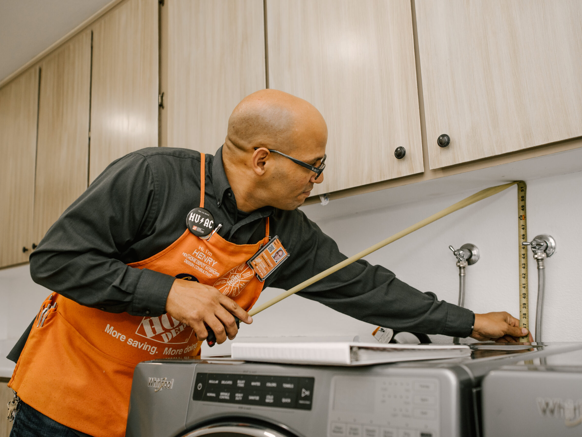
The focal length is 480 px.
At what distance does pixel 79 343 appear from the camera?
913 millimetres

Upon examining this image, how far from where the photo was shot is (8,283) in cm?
290

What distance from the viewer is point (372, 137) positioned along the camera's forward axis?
113cm

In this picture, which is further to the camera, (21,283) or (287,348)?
(21,283)

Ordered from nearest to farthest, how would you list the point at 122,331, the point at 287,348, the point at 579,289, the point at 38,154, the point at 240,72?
the point at 287,348
the point at 122,331
the point at 579,289
the point at 240,72
the point at 38,154

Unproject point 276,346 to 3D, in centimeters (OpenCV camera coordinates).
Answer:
(-2, 16, 62)

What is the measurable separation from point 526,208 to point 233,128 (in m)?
0.74

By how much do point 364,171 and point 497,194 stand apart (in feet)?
1.20

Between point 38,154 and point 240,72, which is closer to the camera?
point 240,72

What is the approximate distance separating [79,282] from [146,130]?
0.98m

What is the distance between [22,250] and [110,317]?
1563mm

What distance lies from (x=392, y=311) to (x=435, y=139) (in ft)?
1.26

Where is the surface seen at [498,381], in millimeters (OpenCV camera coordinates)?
(210, 165, 490)

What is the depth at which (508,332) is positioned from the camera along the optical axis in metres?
1.07

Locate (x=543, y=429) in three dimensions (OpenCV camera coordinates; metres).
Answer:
(0.24, 0.20, 0.45)

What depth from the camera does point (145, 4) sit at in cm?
178

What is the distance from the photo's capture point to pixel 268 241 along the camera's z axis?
41.4 inches

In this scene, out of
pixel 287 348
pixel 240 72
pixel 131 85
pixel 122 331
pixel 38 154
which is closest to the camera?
pixel 287 348

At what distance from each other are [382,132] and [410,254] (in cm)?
42

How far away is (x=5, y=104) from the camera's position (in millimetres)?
2535

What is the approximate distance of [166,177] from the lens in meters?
0.94

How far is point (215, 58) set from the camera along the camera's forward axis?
1.50 m

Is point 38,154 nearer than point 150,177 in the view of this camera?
No
